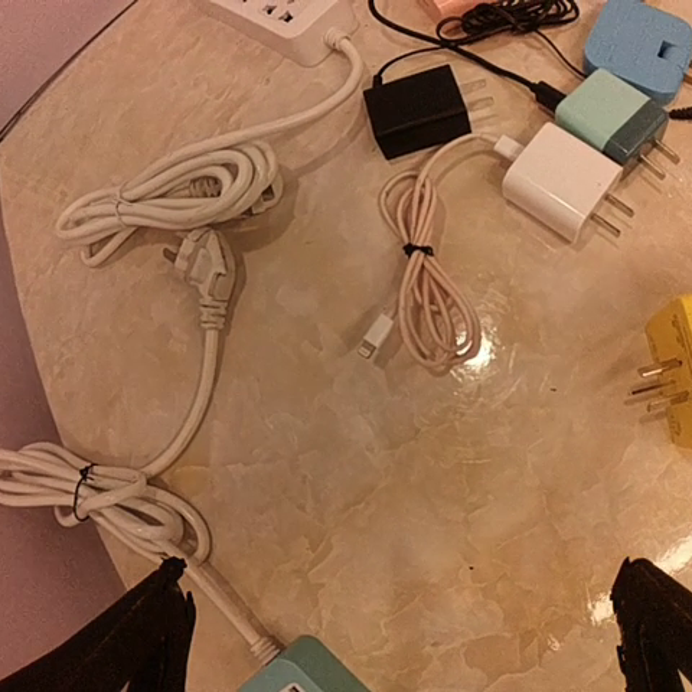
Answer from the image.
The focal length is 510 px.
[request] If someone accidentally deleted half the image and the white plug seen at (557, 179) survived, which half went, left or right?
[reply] Left.
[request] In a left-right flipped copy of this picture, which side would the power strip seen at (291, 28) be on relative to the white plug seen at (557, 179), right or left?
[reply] Right.
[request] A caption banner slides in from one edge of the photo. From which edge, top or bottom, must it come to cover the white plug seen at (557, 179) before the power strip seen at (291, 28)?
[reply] Bottom.
